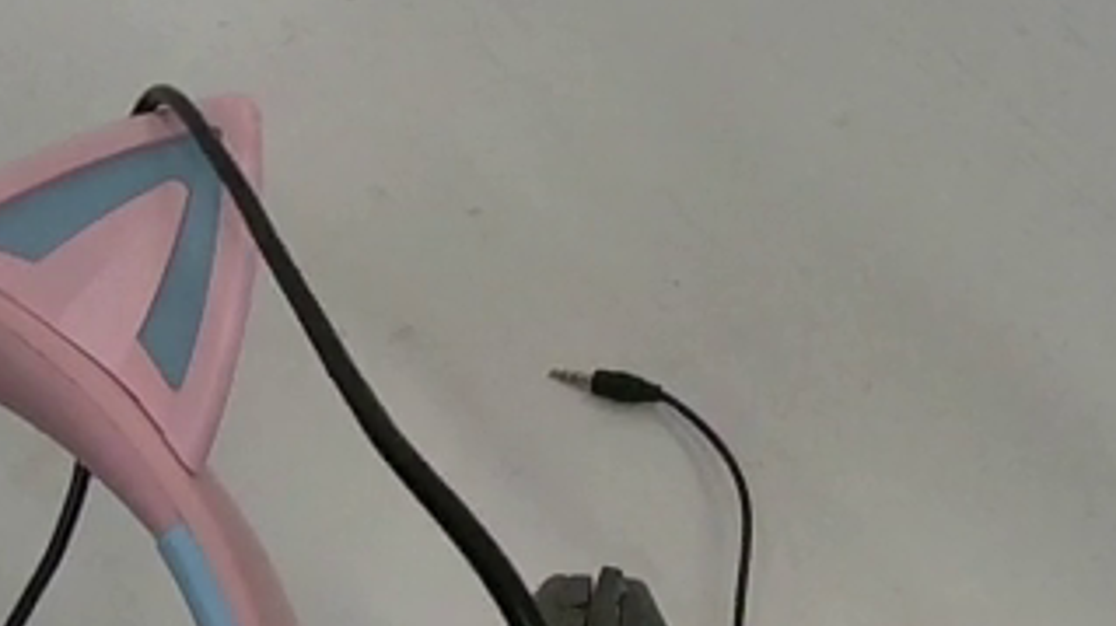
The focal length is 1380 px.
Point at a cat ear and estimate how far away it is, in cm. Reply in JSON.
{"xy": [110, 232], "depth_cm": 18.5}
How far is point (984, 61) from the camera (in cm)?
43.0
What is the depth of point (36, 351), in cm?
17.8
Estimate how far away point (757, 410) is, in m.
0.398
